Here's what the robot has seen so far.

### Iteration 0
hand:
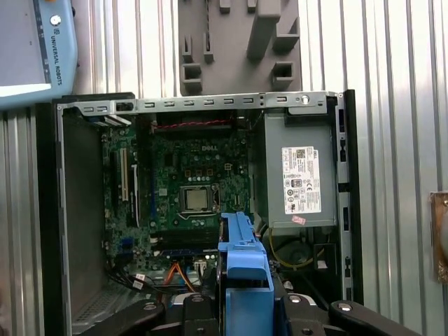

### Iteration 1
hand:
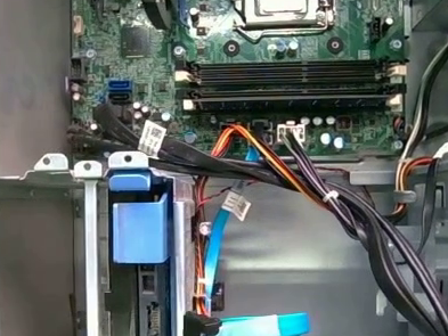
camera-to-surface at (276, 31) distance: 33.9 cm
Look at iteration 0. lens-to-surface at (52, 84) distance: 44.1 cm
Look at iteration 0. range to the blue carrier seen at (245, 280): 12.7 cm
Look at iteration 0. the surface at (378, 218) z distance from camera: 48.1 cm
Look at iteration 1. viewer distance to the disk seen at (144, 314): 19.4 cm
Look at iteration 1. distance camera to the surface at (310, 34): 33.7 cm
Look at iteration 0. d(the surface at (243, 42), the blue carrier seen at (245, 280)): 44.0 cm
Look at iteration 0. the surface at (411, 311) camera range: 48.0 cm
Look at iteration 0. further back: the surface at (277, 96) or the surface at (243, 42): the surface at (243, 42)
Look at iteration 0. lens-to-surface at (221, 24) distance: 47.1 cm
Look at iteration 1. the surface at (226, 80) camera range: 32.7 cm
